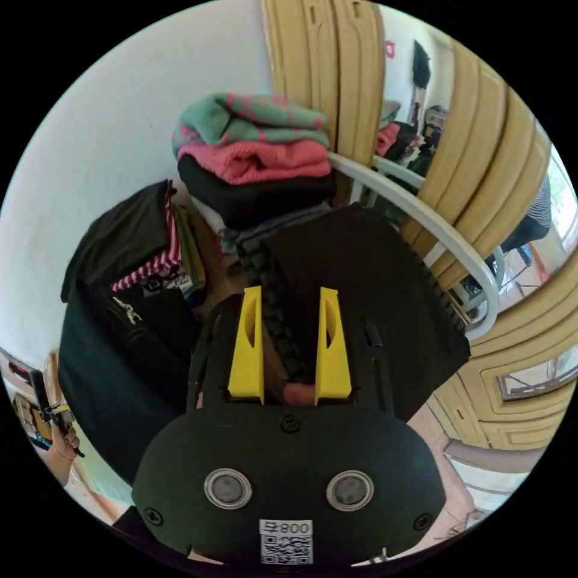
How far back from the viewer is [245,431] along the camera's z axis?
0.137ft

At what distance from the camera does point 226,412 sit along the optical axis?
0.046m

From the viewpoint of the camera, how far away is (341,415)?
0.151ft
